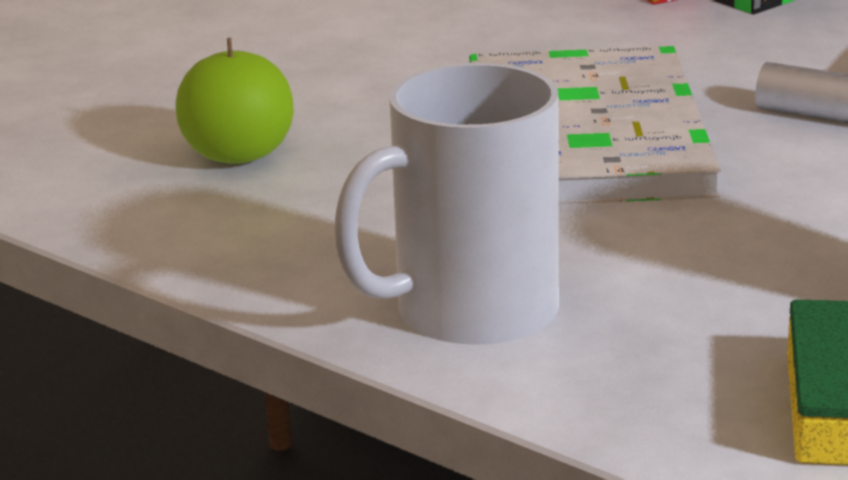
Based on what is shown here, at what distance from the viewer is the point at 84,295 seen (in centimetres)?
97.1

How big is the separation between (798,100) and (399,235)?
30.5cm

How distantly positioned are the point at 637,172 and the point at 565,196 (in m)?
0.04

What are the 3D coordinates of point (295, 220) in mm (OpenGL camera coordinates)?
(-65, 10, -1003)

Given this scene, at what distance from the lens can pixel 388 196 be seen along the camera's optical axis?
1.02m

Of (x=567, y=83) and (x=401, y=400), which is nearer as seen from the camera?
(x=401, y=400)

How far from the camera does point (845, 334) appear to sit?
2.701 ft

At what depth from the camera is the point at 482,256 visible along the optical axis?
0.86 m

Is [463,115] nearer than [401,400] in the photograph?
No

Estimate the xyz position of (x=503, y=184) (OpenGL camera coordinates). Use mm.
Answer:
(34, 24, -850)

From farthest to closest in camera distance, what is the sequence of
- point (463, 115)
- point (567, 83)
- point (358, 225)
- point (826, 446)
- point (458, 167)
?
point (567, 83) > point (358, 225) > point (463, 115) > point (458, 167) > point (826, 446)

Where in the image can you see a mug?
[466, 203]

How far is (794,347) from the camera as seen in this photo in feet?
2.68

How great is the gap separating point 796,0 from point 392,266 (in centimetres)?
43.7

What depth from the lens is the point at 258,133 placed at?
104.0 cm

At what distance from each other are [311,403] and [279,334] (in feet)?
0.12

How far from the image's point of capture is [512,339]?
885 millimetres

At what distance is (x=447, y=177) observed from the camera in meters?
0.85
